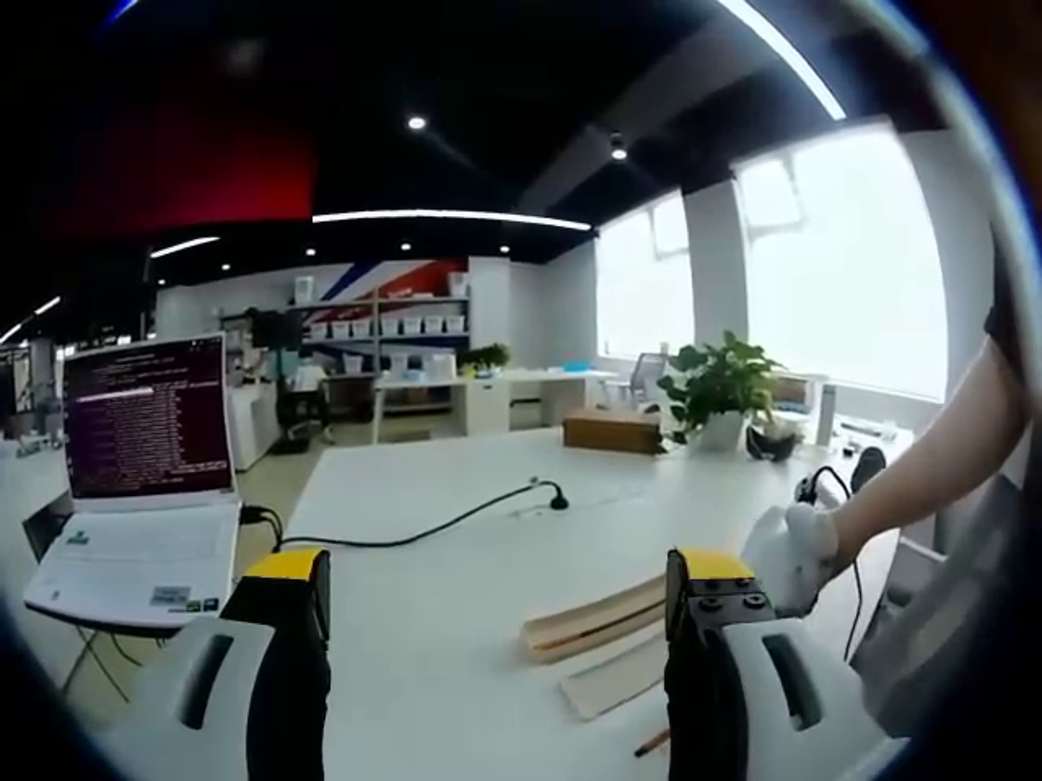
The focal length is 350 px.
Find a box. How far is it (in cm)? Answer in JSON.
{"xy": [595, 430], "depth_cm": 98.4}
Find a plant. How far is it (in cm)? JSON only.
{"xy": [725, 378], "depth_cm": 87.1}
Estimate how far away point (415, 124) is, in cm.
235.0
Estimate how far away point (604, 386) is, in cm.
327.4
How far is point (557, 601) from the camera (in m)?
0.38
